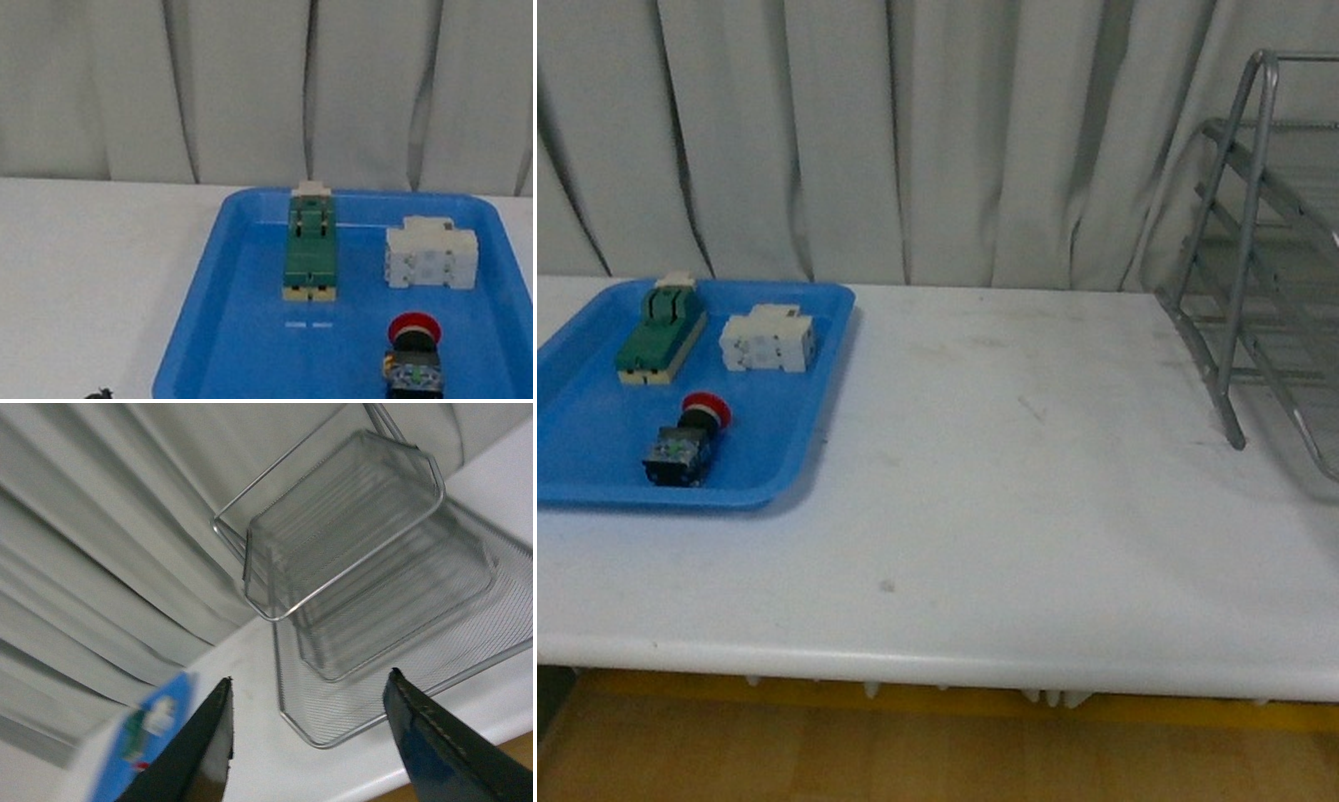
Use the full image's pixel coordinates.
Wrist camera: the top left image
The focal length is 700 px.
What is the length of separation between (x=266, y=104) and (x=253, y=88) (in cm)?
2.0

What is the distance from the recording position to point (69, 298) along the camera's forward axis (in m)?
0.590

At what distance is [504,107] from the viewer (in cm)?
66.8

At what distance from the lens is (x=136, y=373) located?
0.500 meters

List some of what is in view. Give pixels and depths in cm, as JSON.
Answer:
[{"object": "button", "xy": [412, 364], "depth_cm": 44.9}]

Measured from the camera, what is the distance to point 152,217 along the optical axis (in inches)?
28.05

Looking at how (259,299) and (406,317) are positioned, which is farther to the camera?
(259,299)

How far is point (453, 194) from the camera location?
2.219 feet

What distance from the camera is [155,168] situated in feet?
2.473

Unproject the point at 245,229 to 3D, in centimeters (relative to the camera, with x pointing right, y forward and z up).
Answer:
(-1.9, 67.7, -2.9)

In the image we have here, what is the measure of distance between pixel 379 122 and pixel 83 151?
0.309 metres

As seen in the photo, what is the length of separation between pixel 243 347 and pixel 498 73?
35.2 cm

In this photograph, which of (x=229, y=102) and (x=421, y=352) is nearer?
(x=421, y=352)

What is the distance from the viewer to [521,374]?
0.458 m

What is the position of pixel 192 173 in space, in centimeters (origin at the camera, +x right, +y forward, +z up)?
(-7.7, 75.8, 2.7)

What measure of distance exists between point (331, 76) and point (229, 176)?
157 mm

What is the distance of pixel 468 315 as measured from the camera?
54.8 cm

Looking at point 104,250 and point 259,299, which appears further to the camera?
point 104,250
